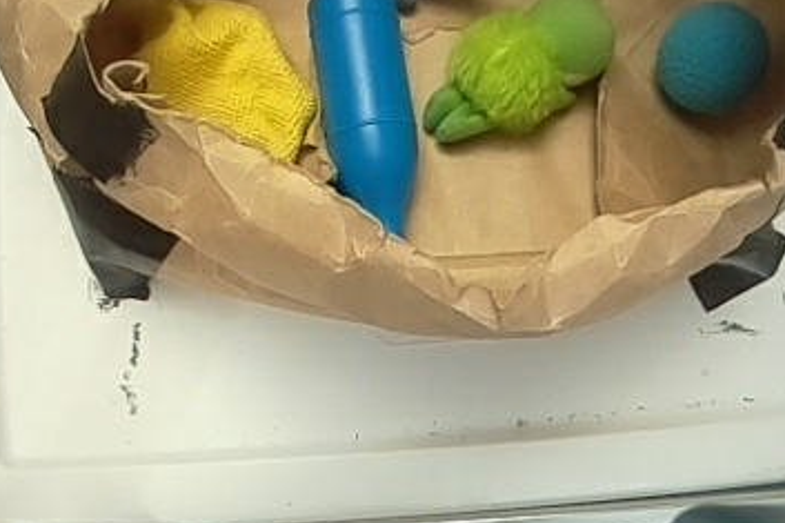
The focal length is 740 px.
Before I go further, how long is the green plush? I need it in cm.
Approx. 7.4 cm.

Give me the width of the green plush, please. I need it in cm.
Approx. 4.3 cm.

